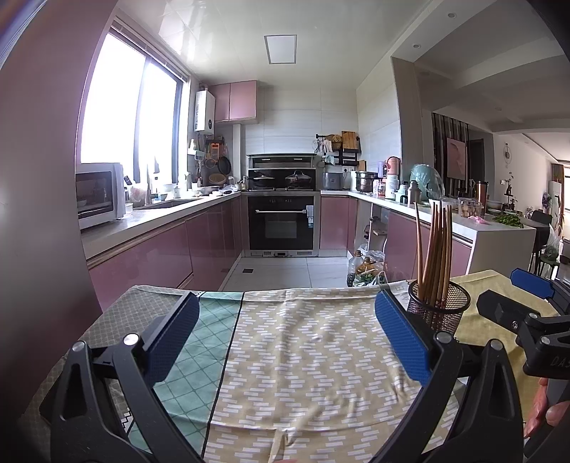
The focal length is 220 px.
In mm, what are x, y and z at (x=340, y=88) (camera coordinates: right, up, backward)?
(761, 2035, -2602)

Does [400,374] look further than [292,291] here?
No

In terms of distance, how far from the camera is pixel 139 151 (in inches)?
58.97

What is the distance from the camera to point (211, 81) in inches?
89.31

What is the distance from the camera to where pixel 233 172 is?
2.879 metres

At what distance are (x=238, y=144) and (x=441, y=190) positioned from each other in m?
2.479

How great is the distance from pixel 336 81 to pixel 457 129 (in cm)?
238.6

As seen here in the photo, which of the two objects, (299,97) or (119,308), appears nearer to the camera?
(119,308)

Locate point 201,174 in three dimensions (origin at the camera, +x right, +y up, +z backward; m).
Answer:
(-1.022, 0.663, -2.424)

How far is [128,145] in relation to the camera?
1312 millimetres

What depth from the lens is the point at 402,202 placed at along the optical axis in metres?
1.345

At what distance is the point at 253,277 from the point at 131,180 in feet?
4.701

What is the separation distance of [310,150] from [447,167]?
234.2 cm

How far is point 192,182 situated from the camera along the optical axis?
7.425ft

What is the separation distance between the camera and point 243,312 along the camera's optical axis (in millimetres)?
358

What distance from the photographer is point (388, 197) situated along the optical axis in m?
1.781

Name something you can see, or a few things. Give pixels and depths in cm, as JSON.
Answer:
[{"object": "kitchen floor", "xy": [278, 267], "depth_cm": 233.2}, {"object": "chopsticks", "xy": [436, 246], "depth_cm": 26.2}, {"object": "microwave", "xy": [100, 194], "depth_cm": 63.1}, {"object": "oven", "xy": [281, 224], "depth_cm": 253.6}]

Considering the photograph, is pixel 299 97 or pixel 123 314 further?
pixel 299 97
